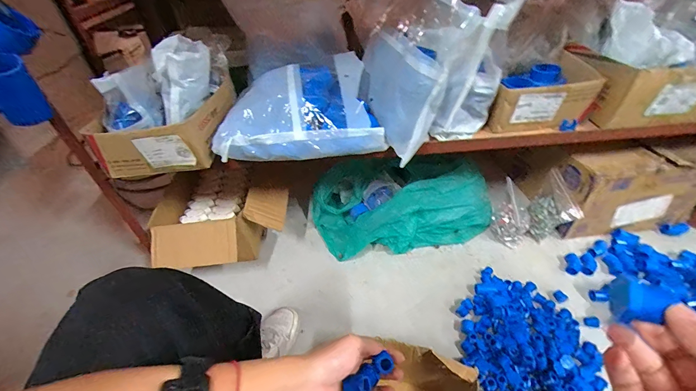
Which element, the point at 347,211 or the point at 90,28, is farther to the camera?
the point at 90,28

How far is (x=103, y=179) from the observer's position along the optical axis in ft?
2.119

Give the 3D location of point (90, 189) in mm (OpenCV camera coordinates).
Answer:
(-826, -21, 1039)

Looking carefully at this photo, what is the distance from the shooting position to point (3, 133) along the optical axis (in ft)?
3.516

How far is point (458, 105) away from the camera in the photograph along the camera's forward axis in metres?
0.601

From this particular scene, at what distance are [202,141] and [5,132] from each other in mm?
990

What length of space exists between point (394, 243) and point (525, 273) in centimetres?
32.2

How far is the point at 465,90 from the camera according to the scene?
57.9cm

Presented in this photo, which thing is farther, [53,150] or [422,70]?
[53,150]

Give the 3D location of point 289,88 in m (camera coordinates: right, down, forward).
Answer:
(-0.111, -0.203, 0.615)

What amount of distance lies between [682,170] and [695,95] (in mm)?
201

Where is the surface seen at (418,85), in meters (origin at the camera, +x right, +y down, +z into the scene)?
(0.122, -0.191, 0.562)

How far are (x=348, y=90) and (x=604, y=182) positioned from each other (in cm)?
60.8

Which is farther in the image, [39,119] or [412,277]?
[412,277]

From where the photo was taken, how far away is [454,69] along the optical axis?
0.565 metres

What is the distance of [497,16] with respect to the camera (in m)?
0.484

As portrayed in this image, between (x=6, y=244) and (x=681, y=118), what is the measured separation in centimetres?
165.9

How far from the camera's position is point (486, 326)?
693 mm

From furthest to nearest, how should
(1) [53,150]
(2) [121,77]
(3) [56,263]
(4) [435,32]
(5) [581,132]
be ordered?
1. (1) [53,150]
2. (3) [56,263]
3. (5) [581,132]
4. (4) [435,32]
5. (2) [121,77]

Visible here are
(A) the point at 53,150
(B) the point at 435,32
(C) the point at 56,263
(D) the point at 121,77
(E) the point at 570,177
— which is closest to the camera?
(D) the point at 121,77

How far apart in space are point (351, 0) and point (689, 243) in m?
1.045

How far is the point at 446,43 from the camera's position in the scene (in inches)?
22.10

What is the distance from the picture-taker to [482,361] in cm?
63.7
